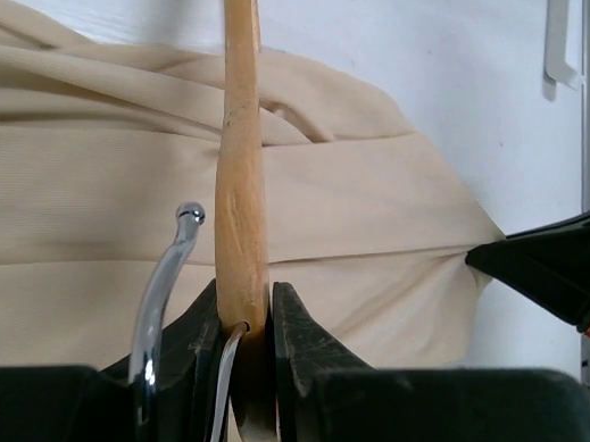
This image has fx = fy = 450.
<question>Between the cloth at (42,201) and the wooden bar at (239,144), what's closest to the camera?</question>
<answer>wooden bar</answer>
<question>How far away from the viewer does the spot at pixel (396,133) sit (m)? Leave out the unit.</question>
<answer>0.326</answer>
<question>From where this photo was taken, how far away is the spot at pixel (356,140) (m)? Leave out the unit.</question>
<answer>0.299</answer>
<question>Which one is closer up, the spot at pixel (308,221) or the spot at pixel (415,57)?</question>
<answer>spot at pixel (308,221)</answer>
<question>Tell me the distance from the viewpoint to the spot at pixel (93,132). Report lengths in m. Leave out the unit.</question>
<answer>0.202</answer>
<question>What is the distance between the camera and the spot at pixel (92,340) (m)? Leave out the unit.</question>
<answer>0.194</answer>
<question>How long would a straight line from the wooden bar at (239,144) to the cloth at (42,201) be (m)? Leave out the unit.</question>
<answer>0.115</answer>
